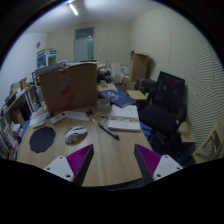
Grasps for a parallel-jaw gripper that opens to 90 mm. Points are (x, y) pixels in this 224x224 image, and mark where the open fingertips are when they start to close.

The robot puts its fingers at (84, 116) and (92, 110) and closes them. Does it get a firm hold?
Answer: Yes

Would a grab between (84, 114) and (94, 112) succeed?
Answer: Yes

